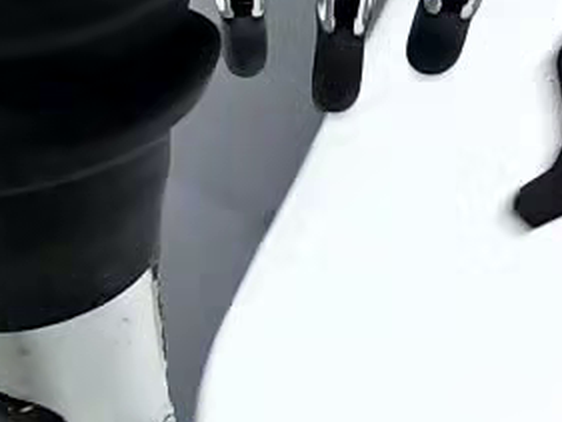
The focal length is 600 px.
(1) How far is it from the surface at [5, 365] over to the surface at [375, 99]?
Solution: Approximately 0.76m.
(2) What distance separates the surface at [3, 329] from the camera?
Solution: 0.06m.
(3) Give me the depth of the surface at [375, 99].
Solution: Depth: 0.79m.
(4) Is the surface at [5, 365] nearer the camera than the surface at [323, 135], or is it the reverse?
Solution: The surface at [5, 365] sits closer.
(5) Looking at this photo, what's the depth of the surface at [91, 263]?
Solution: 0.06m.
